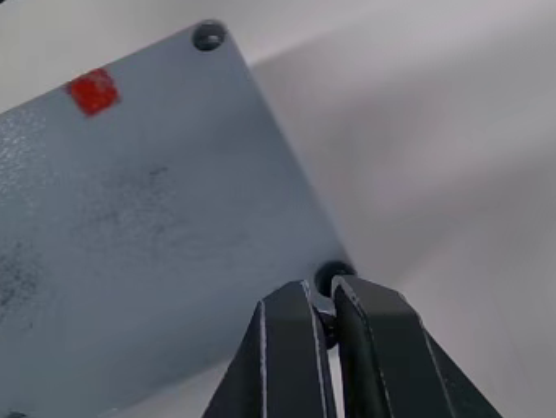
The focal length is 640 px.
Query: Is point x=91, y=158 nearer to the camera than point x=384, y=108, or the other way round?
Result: point x=91, y=158
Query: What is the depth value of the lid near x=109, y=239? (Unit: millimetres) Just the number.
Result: 125
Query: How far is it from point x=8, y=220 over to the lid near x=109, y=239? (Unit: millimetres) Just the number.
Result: 24
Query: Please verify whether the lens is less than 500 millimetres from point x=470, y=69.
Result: Yes.
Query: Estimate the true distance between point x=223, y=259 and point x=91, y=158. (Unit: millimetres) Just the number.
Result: 37
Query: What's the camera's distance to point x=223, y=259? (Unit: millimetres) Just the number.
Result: 121
